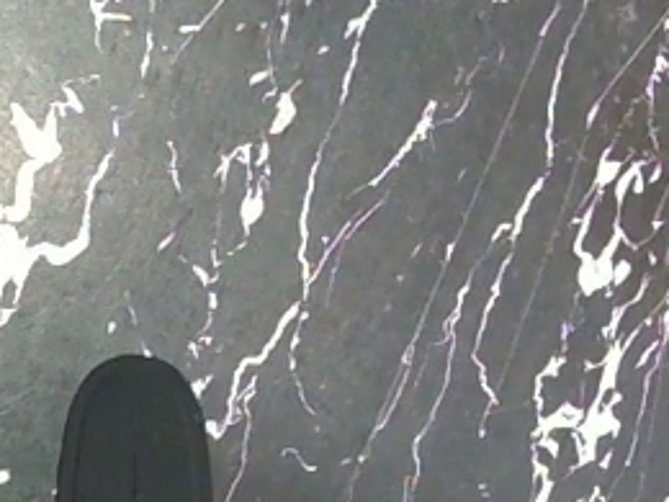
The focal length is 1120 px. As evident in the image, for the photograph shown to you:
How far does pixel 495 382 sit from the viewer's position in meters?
0.33

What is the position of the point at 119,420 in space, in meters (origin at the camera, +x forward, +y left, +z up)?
(0.100, 0.020, -0.016)

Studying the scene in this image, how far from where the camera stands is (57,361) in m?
0.23

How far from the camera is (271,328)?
266mm

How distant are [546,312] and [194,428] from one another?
9.77 inches

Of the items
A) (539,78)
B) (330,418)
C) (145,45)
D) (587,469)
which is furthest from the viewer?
(587,469)

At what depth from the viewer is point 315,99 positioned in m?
0.26

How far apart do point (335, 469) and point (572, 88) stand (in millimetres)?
123

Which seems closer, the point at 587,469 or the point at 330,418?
the point at 330,418

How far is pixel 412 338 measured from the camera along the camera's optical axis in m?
0.30

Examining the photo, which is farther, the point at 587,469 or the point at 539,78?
the point at 587,469

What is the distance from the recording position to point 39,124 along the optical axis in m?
0.22

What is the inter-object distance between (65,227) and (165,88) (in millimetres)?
36

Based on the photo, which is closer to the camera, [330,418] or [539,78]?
[330,418]

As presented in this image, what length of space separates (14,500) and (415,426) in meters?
0.12

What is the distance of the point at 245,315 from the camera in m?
0.26

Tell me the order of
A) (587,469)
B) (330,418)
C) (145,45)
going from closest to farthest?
1. (145,45)
2. (330,418)
3. (587,469)

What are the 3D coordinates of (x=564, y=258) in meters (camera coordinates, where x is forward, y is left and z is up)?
(0.337, -0.065, -0.003)

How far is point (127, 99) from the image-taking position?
0.23m

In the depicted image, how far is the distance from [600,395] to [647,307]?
32mm

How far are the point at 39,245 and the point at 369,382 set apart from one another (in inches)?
4.13

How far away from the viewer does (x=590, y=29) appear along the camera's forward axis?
32.5 centimetres

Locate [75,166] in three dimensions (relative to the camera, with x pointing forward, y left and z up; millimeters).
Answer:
(222, 52, 17)
